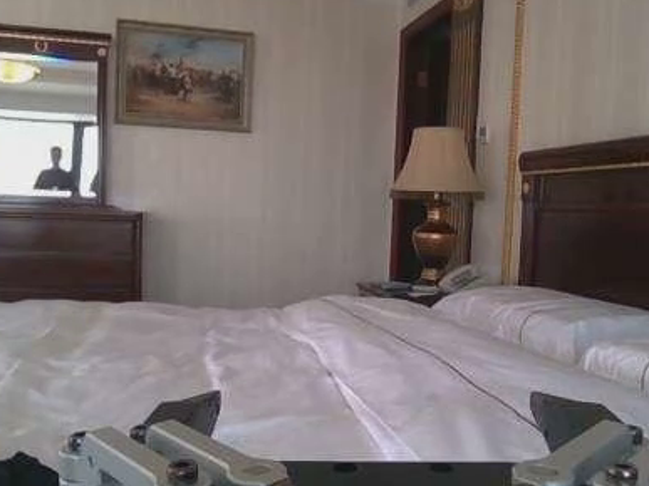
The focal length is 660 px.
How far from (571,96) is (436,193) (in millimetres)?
717

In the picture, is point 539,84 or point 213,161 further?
point 213,161

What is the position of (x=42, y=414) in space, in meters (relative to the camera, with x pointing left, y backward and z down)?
(0.428, -1.000, 0.262)

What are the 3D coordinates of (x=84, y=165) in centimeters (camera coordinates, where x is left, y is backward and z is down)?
(135.8, -375.9, -44.1)

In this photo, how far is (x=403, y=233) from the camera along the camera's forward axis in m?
4.13

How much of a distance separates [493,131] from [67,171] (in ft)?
7.73

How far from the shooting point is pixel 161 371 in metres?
1.27

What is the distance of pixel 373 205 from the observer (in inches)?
165.24

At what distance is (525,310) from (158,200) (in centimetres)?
259.3

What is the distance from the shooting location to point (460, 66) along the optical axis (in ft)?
10.62

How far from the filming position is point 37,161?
12.134 feet

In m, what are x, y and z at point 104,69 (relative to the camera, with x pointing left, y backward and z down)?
(1.238, -3.743, -0.980)

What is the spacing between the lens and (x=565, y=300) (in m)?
1.98

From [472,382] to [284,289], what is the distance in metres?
3.09

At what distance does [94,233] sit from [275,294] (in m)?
1.18

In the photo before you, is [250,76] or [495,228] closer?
[495,228]

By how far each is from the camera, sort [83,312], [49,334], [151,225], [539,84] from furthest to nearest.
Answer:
[151,225] > [539,84] > [83,312] > [49,334]

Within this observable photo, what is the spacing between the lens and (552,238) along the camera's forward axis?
2.37 m

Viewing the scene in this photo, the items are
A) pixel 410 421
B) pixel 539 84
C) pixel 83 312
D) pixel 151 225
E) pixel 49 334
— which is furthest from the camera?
pixel 151 225

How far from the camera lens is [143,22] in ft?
12.47

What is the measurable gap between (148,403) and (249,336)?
60.5 cm

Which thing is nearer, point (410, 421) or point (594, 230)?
point (410, 421)

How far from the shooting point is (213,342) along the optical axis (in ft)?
5.22
